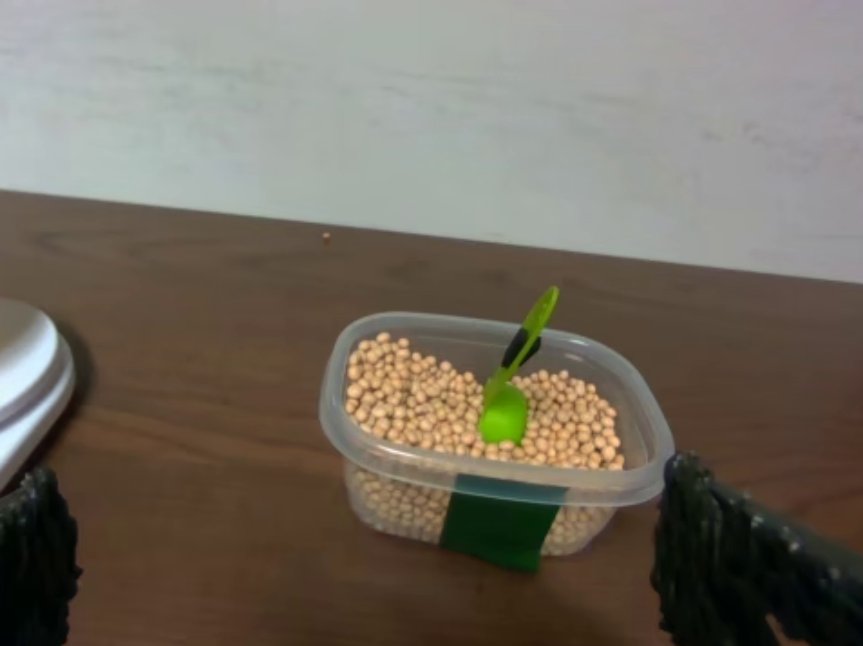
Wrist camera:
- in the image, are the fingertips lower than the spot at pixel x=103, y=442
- yes
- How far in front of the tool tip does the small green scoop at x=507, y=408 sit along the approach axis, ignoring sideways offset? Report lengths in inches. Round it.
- about 7 in
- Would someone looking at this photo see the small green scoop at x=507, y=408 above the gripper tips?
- yes
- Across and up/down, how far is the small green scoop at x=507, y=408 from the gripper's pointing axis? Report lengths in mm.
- 75 mm to the right, then 90 mm down
